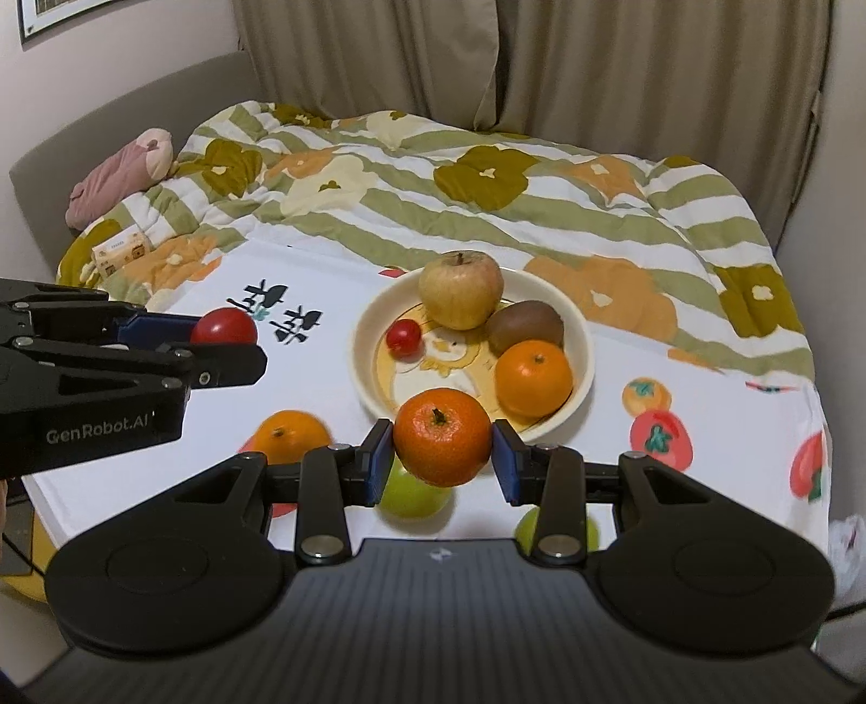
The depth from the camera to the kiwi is 12.6 inches.
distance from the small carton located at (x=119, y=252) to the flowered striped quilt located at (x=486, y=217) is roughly 34.9 inches
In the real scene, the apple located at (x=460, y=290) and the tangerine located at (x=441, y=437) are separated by 8.2 inches, point to point.
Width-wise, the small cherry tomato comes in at 1.2 inches.
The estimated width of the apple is 2.8 inches.
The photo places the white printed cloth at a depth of 12.7 inches.
